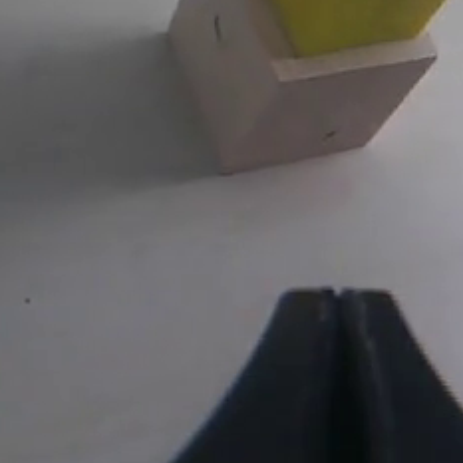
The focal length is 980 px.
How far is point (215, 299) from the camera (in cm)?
40.4
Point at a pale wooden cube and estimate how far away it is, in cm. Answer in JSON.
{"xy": [275, 106], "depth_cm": 39.5}
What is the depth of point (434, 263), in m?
0.454
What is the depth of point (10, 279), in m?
0.378
